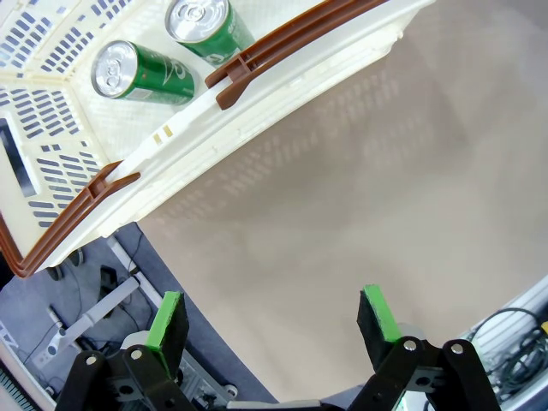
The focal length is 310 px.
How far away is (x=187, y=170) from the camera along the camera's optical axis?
28.5cm

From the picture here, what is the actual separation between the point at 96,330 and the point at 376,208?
76.64 inches

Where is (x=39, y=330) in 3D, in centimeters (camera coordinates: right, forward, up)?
(-180.0, 178.1, -92.6)

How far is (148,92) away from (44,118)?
0.175 meters

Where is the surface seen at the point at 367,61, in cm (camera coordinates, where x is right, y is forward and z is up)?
(9.7, 28.3, 15.3)

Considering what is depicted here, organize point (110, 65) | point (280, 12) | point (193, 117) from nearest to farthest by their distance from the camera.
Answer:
point (193, 117) → point (110, 65) → point (280, 12)

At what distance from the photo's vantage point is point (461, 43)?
0.904ft

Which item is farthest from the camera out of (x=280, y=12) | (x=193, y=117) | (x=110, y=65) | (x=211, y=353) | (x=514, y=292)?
(x=211, y=353)

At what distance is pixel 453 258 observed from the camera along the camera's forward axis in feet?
1.101

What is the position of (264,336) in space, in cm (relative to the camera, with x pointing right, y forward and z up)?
(-1.2, 40.2, -17.3)

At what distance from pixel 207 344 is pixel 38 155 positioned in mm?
1456

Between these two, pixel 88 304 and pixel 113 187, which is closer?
pixel 113 187

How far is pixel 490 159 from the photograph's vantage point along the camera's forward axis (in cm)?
30.1

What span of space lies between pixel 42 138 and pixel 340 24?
1.104ft

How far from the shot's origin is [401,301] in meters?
0.360

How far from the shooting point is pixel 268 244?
369 mm

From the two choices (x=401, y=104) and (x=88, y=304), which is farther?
(x=88, y=304)

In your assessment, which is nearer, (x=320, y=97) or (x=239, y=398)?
(x=320, y=97)

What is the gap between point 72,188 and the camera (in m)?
0.297

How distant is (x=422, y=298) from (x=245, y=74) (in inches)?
13.64

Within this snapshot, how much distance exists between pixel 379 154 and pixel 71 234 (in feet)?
0.999

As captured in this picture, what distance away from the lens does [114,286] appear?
151.4 cm

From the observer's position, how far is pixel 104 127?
0.367 m
